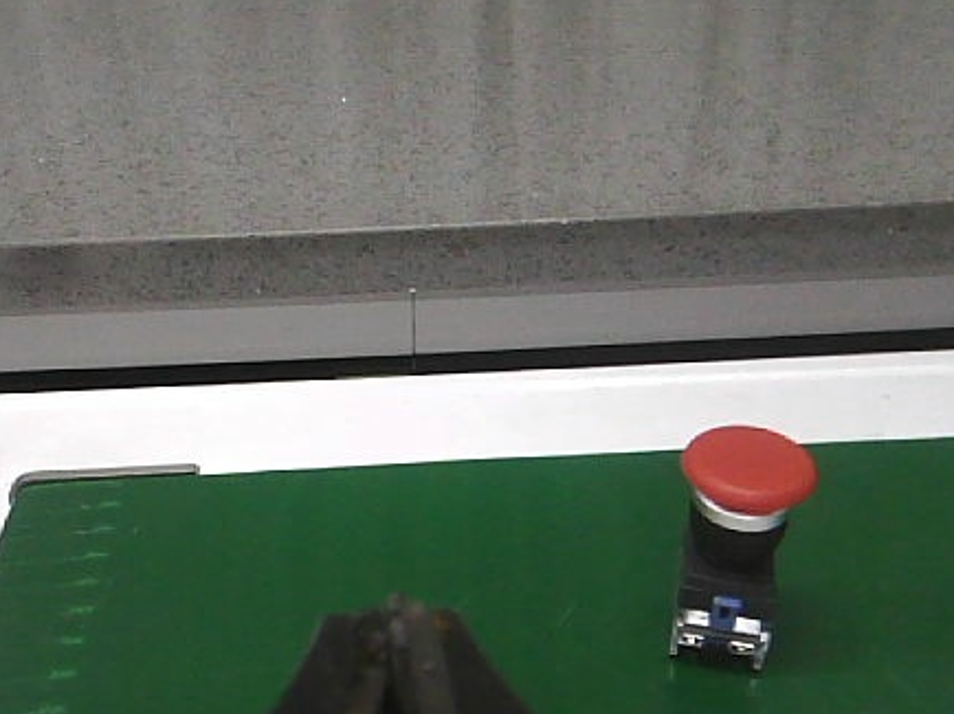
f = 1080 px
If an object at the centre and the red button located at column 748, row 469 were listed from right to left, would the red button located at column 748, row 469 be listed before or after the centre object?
Before.
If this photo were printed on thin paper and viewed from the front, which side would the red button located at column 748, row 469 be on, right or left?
Right.
